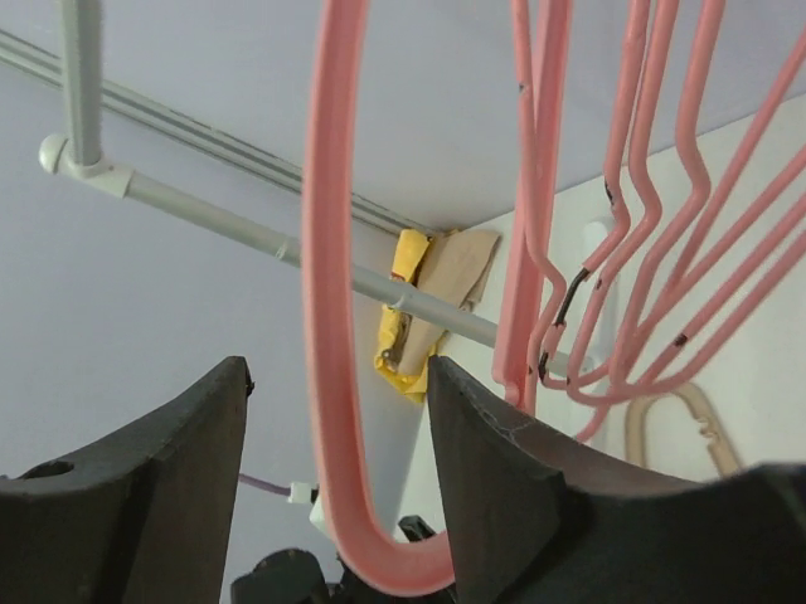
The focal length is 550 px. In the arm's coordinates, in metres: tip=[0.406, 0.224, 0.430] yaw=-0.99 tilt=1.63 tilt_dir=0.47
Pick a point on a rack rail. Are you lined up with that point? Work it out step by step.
Rack rail: at (228, 220)
Spot straight below the gripper: right of the picture
Error right in the picture: about -0.164 m
Error up in the picture: about 0.266 m
Picture right, in the arm's axes = (cos(yaw), sin(yaw)) = (cos(-0.99), sin(-0.99)) = (0.549, -0.836)
Picture up, in the arm's axes = (-sin(yaw), cos(yaw)) = (0.836, 0.549)
Move = error right * picture right + error up * picture up = -0.164 * (0.549, -0.836) + 0.266 * (0.836, 0.549) = (0.132, 0.283) m
Goal = tip + move = (0.406, 0.224) + (0.132, 0.283) = (0.538, 0.507) m
Distance to move = sqrt(0.132^2 + 0.283^2) = 0.312 m
Lined up (within 0.02 m)? 0.312 >= 0.02, so no
